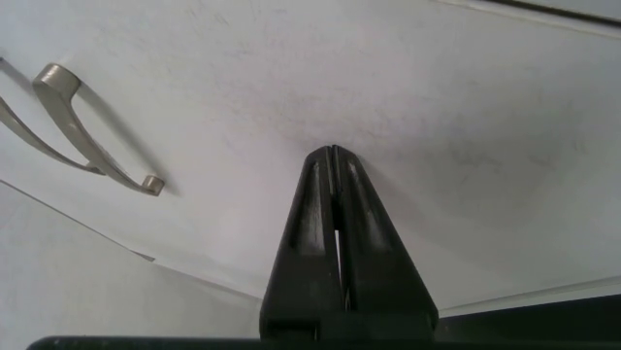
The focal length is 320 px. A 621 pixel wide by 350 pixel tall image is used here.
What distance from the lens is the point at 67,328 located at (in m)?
0.724

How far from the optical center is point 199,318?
0.854m

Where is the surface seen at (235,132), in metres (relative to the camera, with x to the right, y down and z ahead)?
(-0.045, -0.026, 0.197)

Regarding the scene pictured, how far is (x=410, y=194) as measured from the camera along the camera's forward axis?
0.187m

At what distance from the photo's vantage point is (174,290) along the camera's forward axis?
2.822 feet

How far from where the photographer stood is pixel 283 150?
19.7 centimetres

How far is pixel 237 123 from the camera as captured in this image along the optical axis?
0.190 meters

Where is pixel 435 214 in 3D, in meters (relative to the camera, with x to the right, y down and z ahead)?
(0.081, 0.025, 0.198)

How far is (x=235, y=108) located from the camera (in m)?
0.178

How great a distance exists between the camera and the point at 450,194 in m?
0.181
